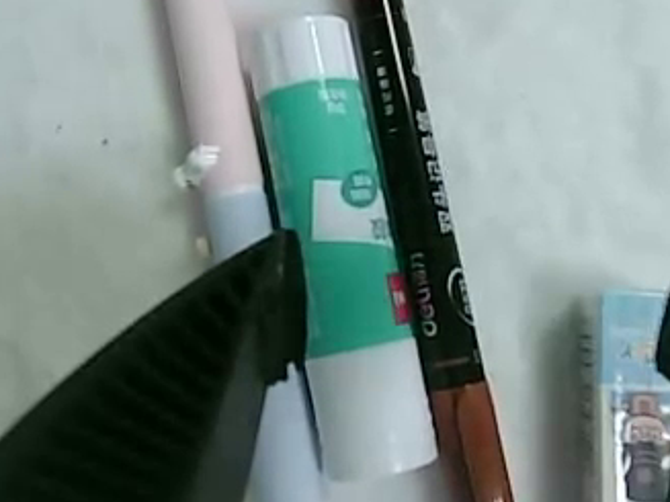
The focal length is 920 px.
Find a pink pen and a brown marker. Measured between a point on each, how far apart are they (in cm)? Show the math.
Pink pen: pixel (193, 62), depth ≈ 18.3 cm
Brown marker: pixel (404, 185), depth ≈ 17.5 cm
Difference in the image plane ≈ 4.8 cm
Depth difference = 18.3 - 17.5 = 0.8 cm
Distance = √(difference in the image plane² + depth difference²) = √(4.8² + 0.8²) = 4.9 cm
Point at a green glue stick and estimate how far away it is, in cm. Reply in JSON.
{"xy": [332, 224], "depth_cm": 16.7}
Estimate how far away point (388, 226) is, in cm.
17.4
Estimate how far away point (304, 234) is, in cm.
16.8
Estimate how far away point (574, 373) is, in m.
0.178
